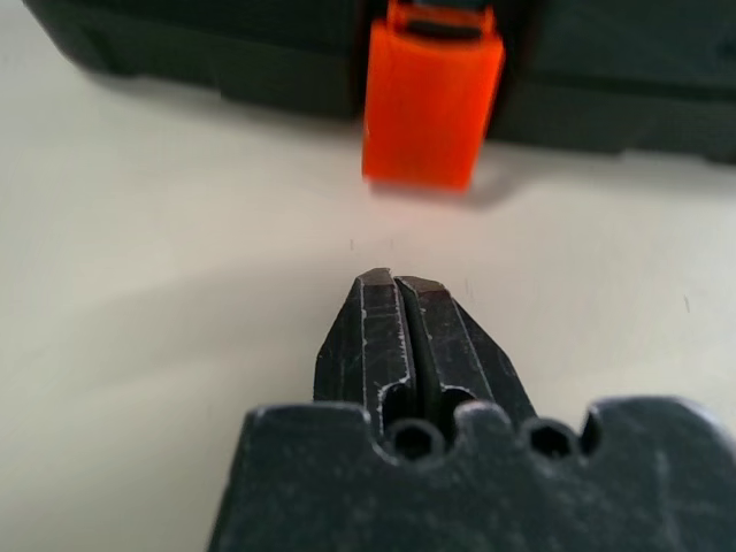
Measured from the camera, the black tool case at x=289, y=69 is 11 centimeters away.
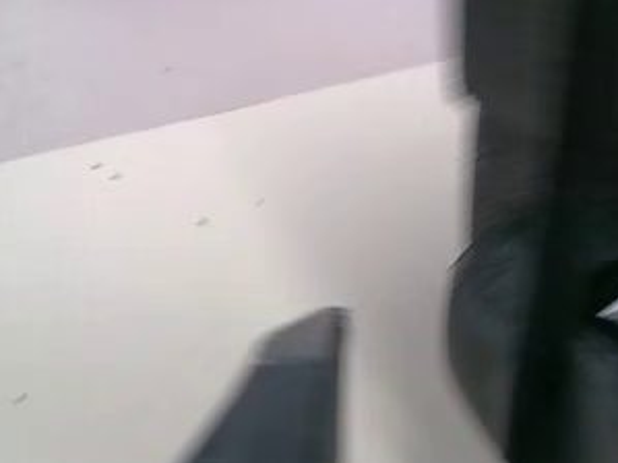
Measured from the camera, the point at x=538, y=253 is 9 centimeters away.
